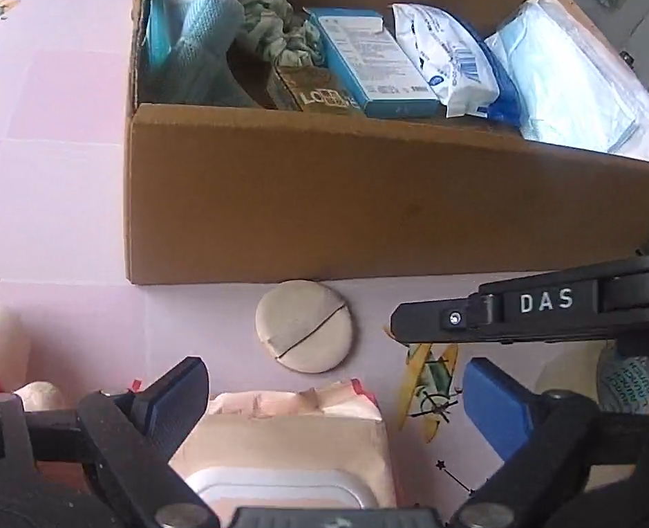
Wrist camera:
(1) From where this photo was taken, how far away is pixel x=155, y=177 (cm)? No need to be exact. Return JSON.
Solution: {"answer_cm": 19}
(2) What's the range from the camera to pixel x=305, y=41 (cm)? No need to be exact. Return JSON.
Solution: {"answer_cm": 37}
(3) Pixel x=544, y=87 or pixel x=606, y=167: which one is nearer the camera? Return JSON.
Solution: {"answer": "pixel x=606, y=167"}
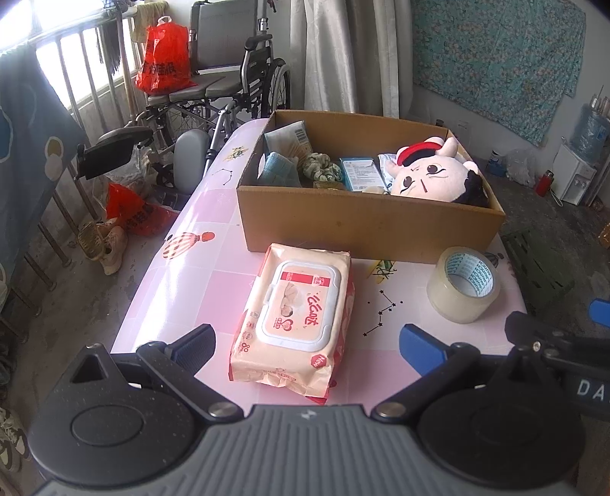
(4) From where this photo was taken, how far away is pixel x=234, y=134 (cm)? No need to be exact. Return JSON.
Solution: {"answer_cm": 70}
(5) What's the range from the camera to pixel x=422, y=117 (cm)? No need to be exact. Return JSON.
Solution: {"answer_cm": 138}
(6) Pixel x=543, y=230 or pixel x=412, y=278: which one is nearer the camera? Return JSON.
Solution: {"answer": "pixel x=412, y=278"}
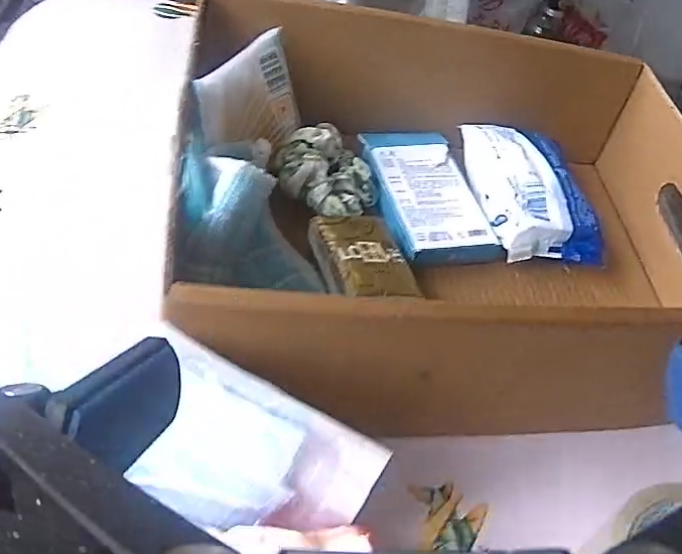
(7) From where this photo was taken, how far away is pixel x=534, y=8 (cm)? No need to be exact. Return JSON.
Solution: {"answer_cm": 160}
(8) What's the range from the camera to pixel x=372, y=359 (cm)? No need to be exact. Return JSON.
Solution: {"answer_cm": 36}
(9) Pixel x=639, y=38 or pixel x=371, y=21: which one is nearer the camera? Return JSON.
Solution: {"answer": "pixel x=371, y=21"}
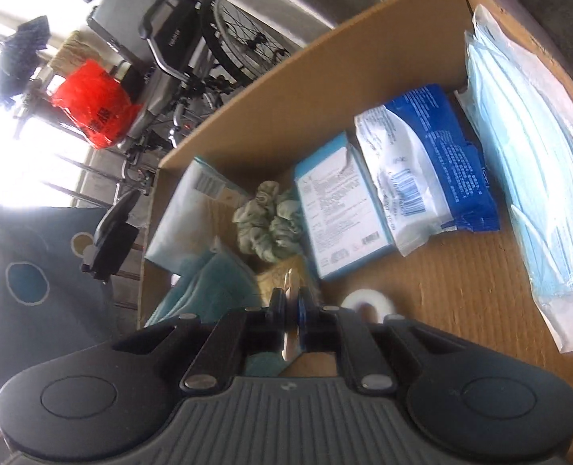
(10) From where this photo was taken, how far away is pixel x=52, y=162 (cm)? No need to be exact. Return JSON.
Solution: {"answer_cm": 114}
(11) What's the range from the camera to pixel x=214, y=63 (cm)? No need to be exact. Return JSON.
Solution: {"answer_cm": 82}
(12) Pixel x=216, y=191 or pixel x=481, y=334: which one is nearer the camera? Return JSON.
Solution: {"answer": "pixel x=481, y=334"}
